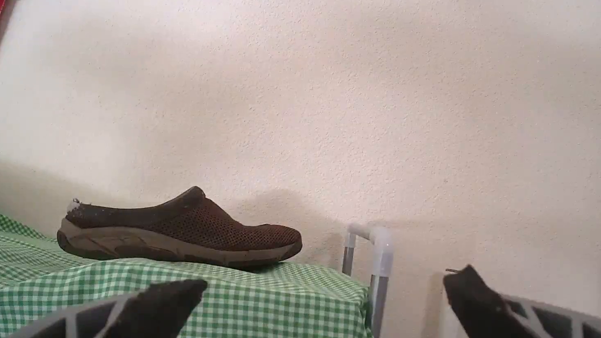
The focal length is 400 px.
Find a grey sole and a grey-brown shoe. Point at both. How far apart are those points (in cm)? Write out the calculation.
Grey sole: pixel (114, 241), depth ≈ 36.9 cm
Grey-brown shoe: pixel (183, 229), depth ≈ 39.8 cm
Difference across the image ≈ 5.9 cm
Depth difference = 39.8 - 36.9 = 2.9 cm
Total distance = √(difference across the image² + depth difference²) = √(5.9² + 2.9²) = 6.6 cm
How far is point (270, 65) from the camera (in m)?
0.624
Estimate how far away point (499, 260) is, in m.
0.587
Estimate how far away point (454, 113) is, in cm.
61.5
